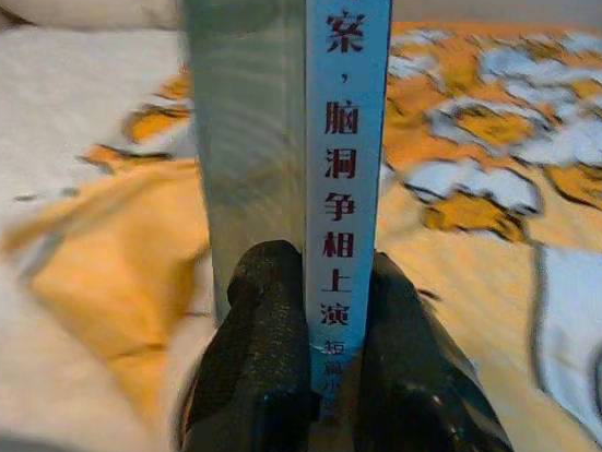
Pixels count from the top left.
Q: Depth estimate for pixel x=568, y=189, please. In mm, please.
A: 468 mm from the camera.
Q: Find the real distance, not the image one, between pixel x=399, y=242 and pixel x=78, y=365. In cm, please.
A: Best guess: 26.6 cm.
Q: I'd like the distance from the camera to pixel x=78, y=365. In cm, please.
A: The depth is 29.4 cm.
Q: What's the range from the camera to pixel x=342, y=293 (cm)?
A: The camera is 6.6 cm from pixel x=342, y=293.
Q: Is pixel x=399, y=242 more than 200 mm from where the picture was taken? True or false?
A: True
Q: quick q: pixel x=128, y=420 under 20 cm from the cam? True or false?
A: False
